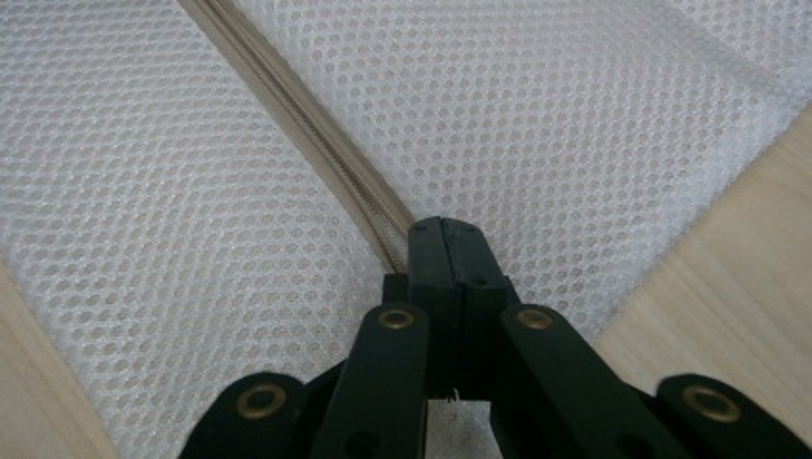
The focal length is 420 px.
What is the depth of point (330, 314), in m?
0.091
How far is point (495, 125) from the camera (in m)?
0.111
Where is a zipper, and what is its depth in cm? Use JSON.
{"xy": [288, 100], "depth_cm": 12.5}
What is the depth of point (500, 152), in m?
0.107
